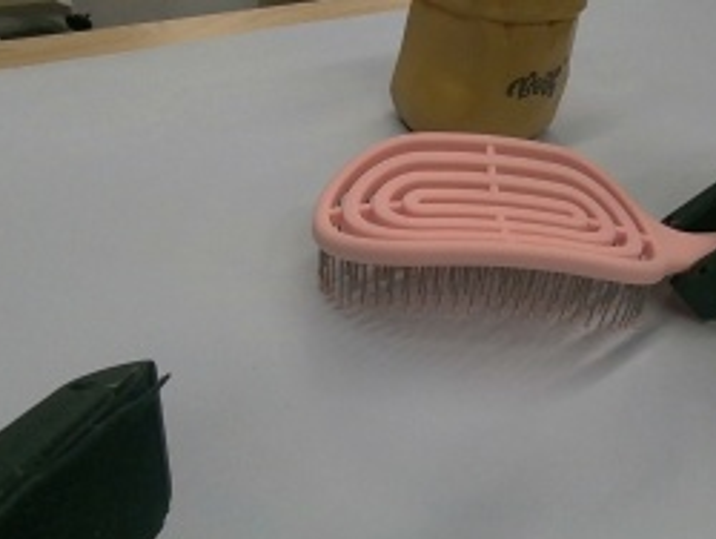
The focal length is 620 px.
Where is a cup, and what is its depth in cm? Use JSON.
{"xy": [482, 61], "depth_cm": 26.2}
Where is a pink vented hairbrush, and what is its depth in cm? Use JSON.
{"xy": [473, 222], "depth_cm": 19.9}
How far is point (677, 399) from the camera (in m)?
0.20
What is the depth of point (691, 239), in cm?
21.7
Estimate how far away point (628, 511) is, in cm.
16.5
